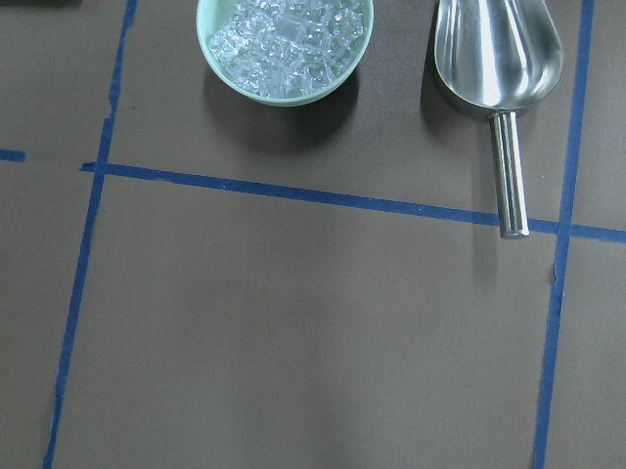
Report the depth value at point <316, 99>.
13.8 in.
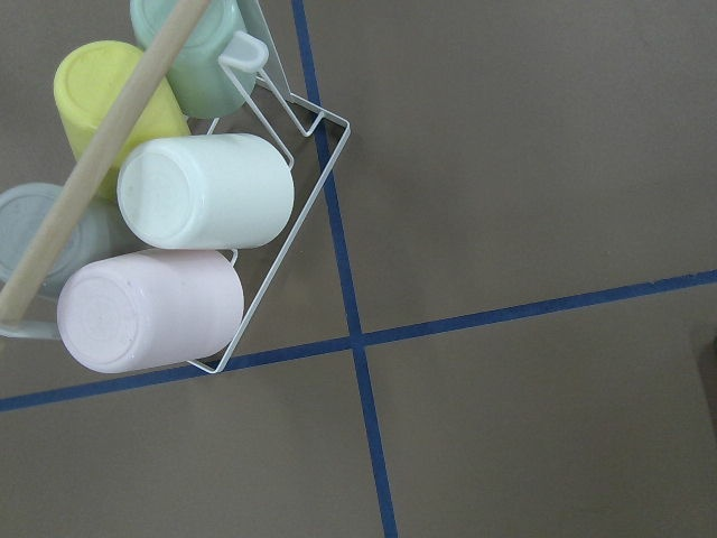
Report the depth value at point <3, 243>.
10.5 in.
